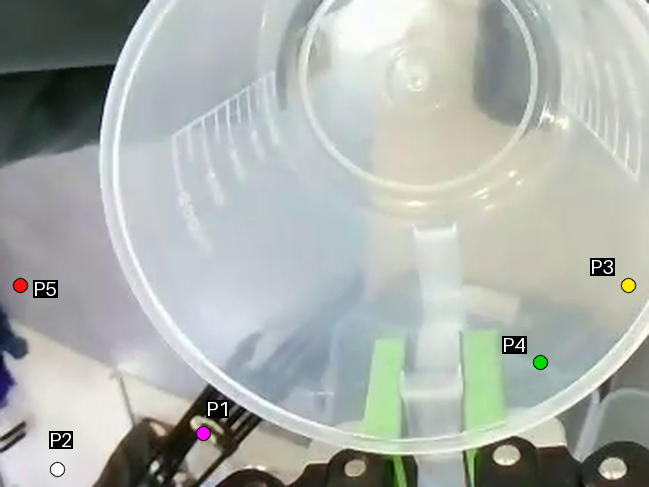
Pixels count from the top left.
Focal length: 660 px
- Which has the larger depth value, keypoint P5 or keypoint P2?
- Keypoint P2, by depth.
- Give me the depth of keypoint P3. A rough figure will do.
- Around 11 cm.
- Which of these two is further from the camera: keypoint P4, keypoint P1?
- Keypoint P1 is deeper.
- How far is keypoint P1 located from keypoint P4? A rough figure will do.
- roughly 121 cm
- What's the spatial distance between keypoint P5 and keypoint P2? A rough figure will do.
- Close to 100 cm.
